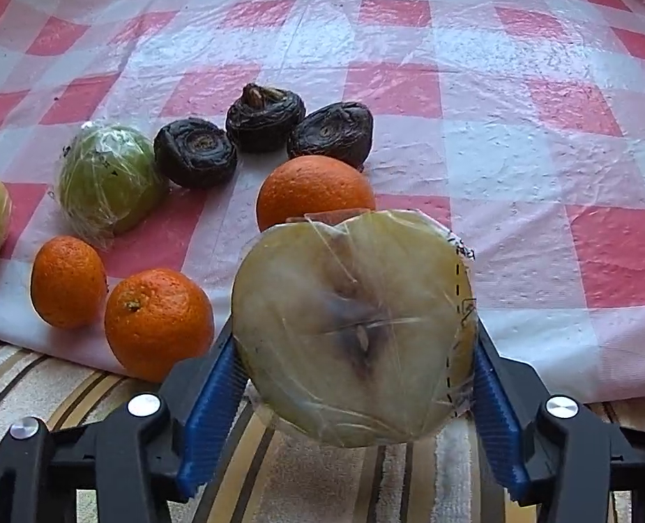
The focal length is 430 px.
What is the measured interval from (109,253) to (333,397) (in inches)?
5.53

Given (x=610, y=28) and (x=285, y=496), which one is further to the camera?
(x=610, y=28)

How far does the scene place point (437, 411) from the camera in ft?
0.32

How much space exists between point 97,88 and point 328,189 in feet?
0.79

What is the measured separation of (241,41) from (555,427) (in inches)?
12.13

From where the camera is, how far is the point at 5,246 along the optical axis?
199 mm

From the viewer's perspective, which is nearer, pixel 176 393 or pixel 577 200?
pixel 176 393

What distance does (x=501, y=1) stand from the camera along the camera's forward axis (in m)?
0.30

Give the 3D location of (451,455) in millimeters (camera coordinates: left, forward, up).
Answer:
(-41, 127, -65)

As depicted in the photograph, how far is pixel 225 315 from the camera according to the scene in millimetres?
166

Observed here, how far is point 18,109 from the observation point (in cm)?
27.9

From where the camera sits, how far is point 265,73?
0.836 ft

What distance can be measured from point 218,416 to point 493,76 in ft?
0.81

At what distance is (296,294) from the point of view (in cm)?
10.5

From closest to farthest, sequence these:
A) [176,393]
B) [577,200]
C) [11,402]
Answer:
[176,393] < [11,402] < [577,200]

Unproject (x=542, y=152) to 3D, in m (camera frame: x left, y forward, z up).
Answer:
(-0.114, 0.197, 0.055)

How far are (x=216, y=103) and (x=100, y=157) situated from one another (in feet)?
0.30

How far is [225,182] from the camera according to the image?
8.07 inches

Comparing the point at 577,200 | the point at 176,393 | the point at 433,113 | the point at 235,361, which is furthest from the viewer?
the point at 433,113

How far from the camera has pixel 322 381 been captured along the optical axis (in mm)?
102

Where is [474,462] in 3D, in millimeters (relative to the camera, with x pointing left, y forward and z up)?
(-48, 124, -67)

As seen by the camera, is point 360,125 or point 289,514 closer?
point 289,514

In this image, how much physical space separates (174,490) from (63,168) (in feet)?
0.58
